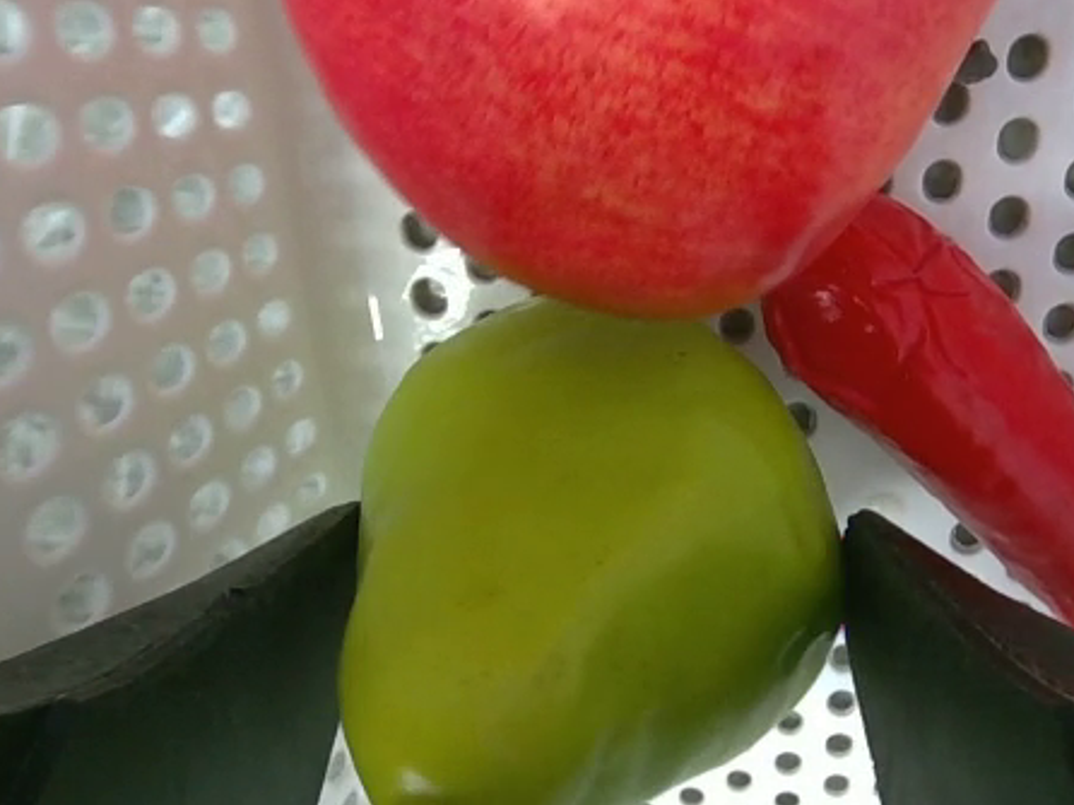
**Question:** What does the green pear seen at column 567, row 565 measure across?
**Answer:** The green pear seen at column 567, row 565: about 66 millimeters.

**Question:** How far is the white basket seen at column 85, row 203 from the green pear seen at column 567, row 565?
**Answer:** About 75 millimeters.

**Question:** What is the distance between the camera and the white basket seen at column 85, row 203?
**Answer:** 117 millimeters from the camera.

